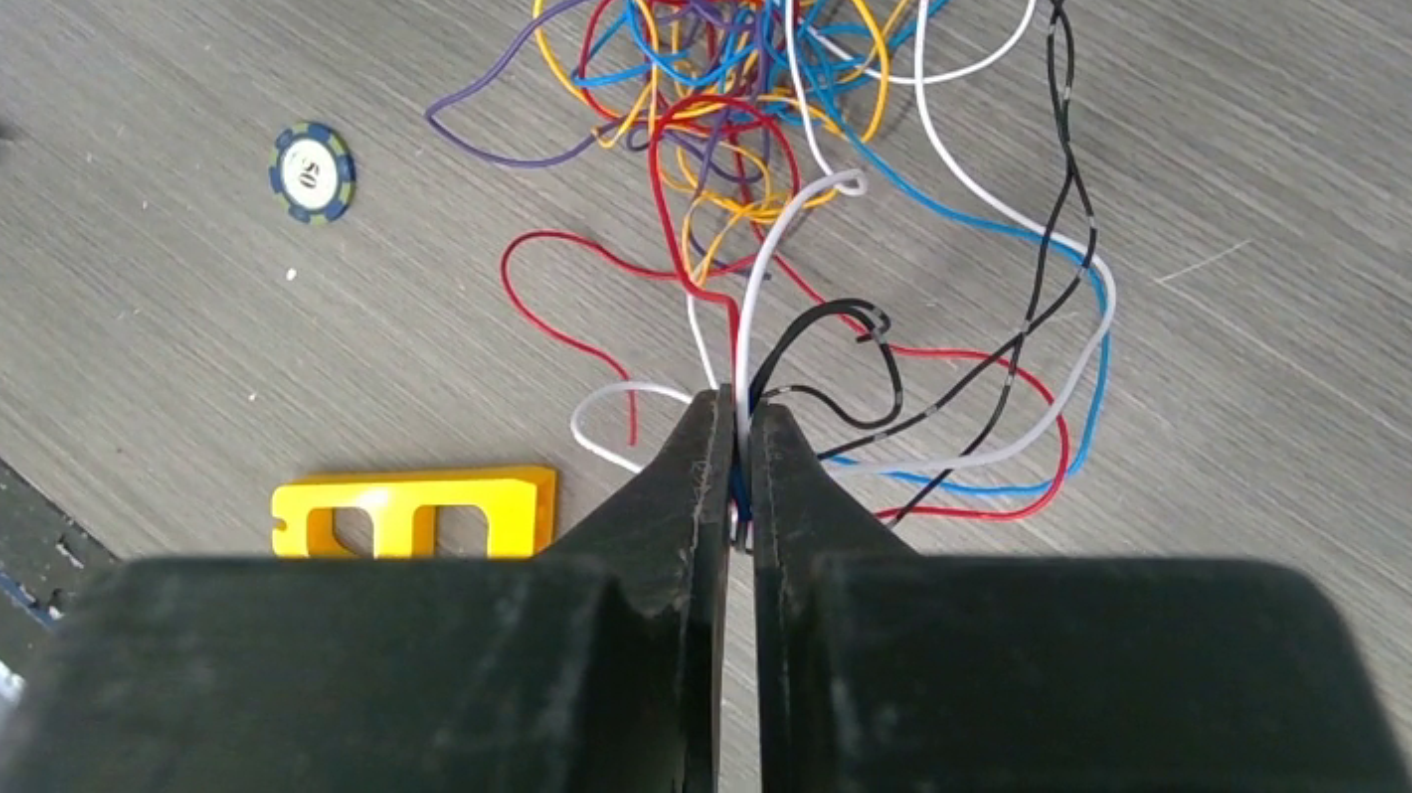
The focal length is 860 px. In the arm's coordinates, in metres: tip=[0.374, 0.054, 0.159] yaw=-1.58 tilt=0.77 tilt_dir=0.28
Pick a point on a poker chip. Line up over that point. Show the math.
Poker chip: pixel (311, 175)
Going straight down, the gripper lands at: (864, 305)
Offset right in the image ≈ -0.221 m
Offset up in the image ≈ 0.042 m
Image right, in the arm's axes = (cos(yaw), sin(yaw)) = (cos(-1.58), sin(-1.58)) = (-0.009, -1.000)
Image up, in the arm's axes = (-sin(yaw), cos(yaw)) = (1.000, -0.009)
Move = offset right × image right + offset up × image up = -0.221 × (-0.009, -1.000) + 0.042 × (1.000, -0.009) = (0.044, 0.221) m
Goal = tip + move = (0.374, 0.054) + (0.044, 0.221) = (0.418, 0.275) m
Length of the move = √(0.044² + 0.221²) = 0.225 m
Lined up before the move (within 0.02 m)? 0.225 ≥ 0.02, so no
